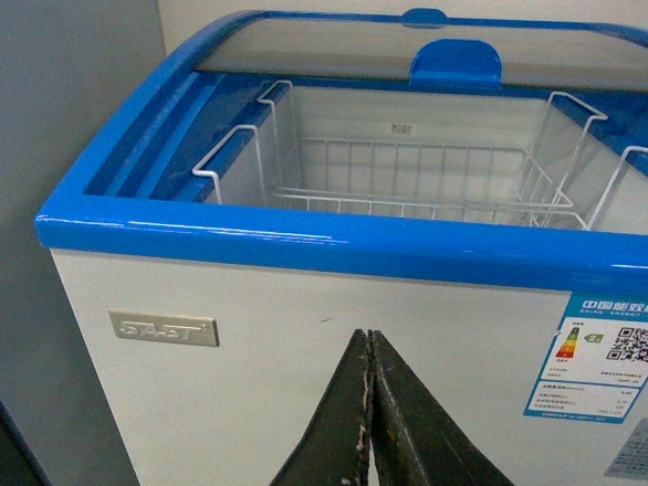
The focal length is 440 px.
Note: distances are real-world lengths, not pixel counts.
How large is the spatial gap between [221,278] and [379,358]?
18.7cm

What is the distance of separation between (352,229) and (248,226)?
57 mm

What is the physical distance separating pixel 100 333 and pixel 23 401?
9.31 inches

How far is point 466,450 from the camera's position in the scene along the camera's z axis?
0.064 meters

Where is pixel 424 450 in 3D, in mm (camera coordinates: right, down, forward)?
(15, 31, 64)

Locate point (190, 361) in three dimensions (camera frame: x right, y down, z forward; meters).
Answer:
(-0.090, 0.080, 0.296)

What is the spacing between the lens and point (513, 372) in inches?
10.71

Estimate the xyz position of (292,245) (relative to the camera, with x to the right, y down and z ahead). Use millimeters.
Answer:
(-17, 2, 239)

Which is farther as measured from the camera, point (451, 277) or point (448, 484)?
point (451, 277)

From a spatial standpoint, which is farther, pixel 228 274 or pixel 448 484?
pixel 228 274

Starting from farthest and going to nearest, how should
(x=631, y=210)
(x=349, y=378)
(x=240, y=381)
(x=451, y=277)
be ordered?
(x=631, y=210) → (x=240, y=381) → (x=451, y=277) → (x=349, y=378)

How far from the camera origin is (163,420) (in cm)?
33.1

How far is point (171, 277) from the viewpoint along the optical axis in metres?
0.262

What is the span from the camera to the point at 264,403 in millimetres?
309

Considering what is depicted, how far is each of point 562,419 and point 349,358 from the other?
0.272 m

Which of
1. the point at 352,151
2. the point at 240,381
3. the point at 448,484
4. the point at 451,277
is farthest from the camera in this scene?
the point at 352,151

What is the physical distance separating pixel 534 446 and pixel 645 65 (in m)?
0.385

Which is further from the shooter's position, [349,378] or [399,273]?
[399,273]

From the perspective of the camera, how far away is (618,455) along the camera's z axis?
30.2 cm

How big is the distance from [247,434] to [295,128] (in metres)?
0.505

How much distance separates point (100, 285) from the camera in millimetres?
271

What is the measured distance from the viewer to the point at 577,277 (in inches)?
9.04

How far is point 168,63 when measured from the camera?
38.8cm
